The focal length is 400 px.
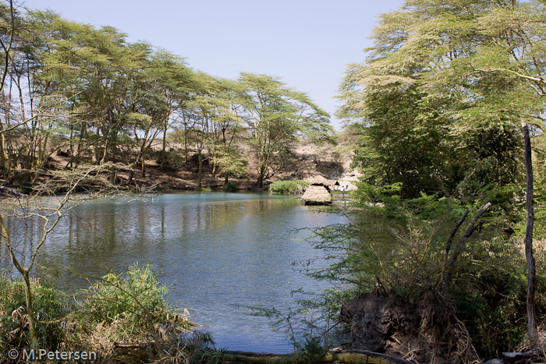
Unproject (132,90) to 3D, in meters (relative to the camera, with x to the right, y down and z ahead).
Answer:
(-8.43, -5.54, 24.30)

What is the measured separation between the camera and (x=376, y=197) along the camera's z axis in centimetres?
507

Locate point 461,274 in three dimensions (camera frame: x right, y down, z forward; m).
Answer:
(1.64, 0.81, 3.51)

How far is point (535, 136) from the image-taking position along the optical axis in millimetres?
13203

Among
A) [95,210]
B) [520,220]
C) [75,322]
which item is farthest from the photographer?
[95,210]

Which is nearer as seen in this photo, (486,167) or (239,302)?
(239,302)

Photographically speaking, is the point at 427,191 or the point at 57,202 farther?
the point at 427,191

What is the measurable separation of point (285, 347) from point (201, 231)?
21.7ft

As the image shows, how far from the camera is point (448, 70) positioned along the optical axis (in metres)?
9.74

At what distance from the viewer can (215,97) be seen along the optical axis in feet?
92.3

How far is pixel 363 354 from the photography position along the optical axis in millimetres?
2840

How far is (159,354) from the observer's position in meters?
2.73

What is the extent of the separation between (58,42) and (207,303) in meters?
18.3

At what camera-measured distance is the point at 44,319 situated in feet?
9.82

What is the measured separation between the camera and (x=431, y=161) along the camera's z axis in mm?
12305

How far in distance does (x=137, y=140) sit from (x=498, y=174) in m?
22.5

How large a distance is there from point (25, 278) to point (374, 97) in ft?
39.7

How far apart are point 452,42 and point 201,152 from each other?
22.9 metres

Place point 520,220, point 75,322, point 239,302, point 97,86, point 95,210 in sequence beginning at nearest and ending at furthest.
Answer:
point 75,322 < point 239,302 < point 520,220 < point 95,210 < point 97,86

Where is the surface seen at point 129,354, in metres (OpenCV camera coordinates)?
(-1.06, 1.27, 2.98)

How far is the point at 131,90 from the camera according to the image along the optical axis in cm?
2412

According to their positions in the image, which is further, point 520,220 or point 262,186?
point 262,186

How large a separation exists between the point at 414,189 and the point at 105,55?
1640cm
